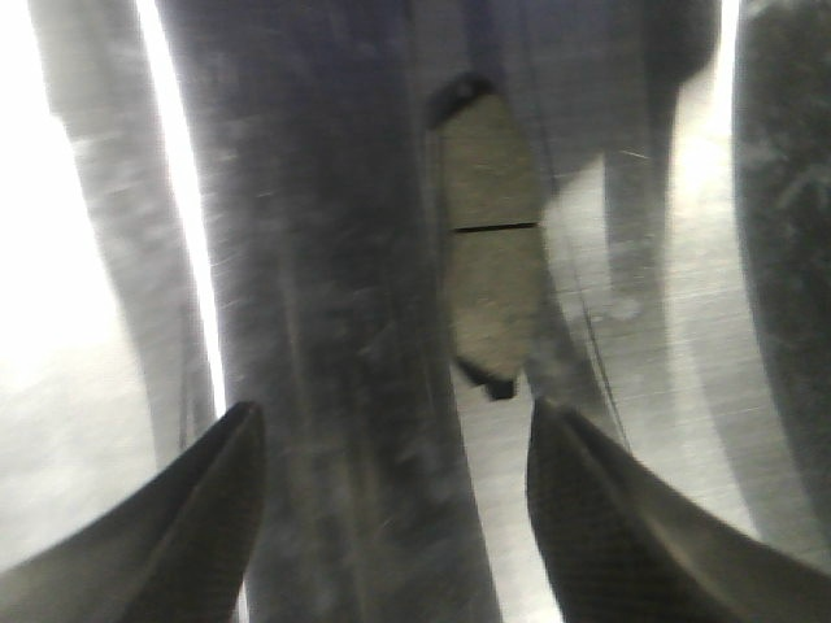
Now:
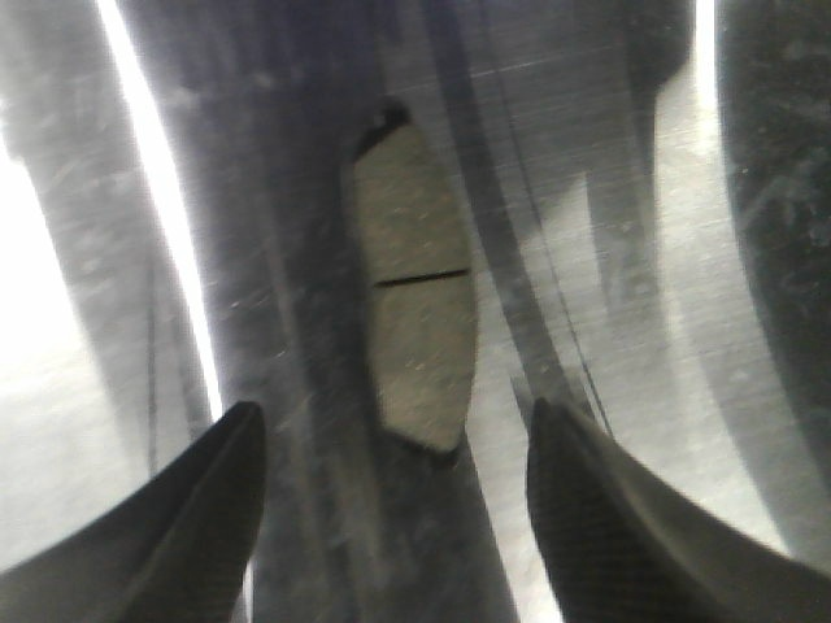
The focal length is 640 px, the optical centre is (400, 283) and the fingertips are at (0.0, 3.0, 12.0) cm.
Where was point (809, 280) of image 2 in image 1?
out of view
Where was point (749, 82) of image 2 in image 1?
[790, 80]
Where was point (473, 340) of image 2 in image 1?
[539, 285]
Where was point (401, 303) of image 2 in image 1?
[477, 247]
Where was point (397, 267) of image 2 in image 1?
[476, 215]
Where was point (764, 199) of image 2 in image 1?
[801, 183]
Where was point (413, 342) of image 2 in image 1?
[485, 282]
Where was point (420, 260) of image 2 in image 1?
[496, 211]
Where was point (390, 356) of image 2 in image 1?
[464, 293]
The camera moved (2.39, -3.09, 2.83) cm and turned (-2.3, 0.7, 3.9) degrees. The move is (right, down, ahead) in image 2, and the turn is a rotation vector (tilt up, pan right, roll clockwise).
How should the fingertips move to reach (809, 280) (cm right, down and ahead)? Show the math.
In image 1: out of view, so can't triangulate
Depth ≈ 22.9 cm
Right of the camera = (x − centre x) × depth / focal length = (809 − 400) × 22.9 / 640 = 14.6 cm
Down from the camera = (y − centre y) × depth / focal length = (280 − 283) × 22.9 / 640 = -0.1 cm
From the fingertips = (right, down, depth) − fingertips = (14.6, -0.1, 22.9) − (0.0, 3.0, 12.0) = (14.6, -3.1, 10.9) cm
If I closed now, would that point be between the fingertips? no
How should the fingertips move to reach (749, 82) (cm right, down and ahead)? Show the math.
In image 1: (790, 80)
Lens distortion: small
Without the rotation = (790, 80) rotated by (2.3, -0.7, -3.9) degrees = (769, 27)
Shift in y = 27 − 82 = -55 px
Pixels from centre = 27 − 283 = -256 px
Depth = (focal length × move down − pixels from centre × move ahead) / shift = (640 × (-3.09) − (-256) × 2.83) / (-55) = (-1977.6 − (-724.48)) / (-55) = -1253.12 / (-55) = 22.8 cm
Right of the camera = (x − centre x) × depth / focal length = (749 − 400) × 22.8 / 640 = 12.4 cm
Down from the camera = (y − centre y) × depth / focal length = (82 − 283) × 22.8 / 640 = -7.2 cm
From the fingertips = (right, down, depth) − fingertips = (12.4, -7.2, 22.8) − (0.0, 3.0, 12.0) = (12.4, -10.2, 10.8) cm
If I closed now, would that point be between the fingertips? no
